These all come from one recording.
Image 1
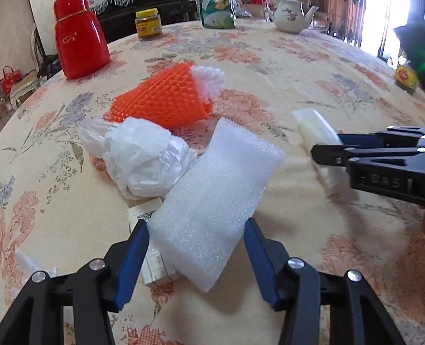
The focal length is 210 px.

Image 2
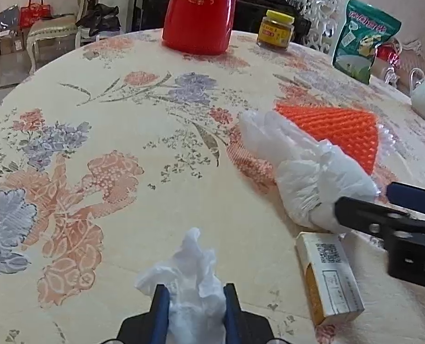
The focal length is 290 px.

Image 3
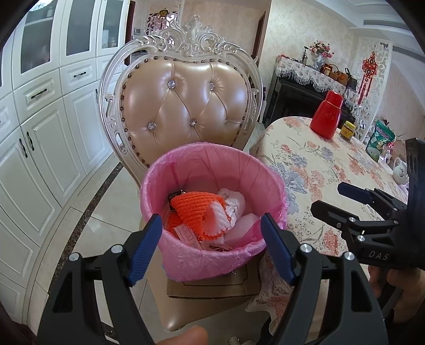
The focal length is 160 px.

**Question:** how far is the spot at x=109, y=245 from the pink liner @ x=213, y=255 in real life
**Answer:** approximately 39.1 inches

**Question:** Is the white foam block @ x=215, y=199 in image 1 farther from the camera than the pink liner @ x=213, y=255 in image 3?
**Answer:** no

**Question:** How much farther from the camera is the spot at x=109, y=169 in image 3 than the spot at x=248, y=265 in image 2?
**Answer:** 44.6 inches

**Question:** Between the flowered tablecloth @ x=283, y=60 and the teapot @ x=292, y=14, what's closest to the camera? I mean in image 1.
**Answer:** the flowered tablecloth

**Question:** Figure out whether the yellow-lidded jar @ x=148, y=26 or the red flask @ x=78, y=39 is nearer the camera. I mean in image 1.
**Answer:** the red flask

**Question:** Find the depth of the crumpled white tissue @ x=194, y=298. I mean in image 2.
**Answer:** approximately 4.1 inches

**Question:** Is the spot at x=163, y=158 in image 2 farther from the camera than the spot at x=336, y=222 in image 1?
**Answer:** yes

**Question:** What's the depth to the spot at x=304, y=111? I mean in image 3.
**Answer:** approximately 83.3 inches

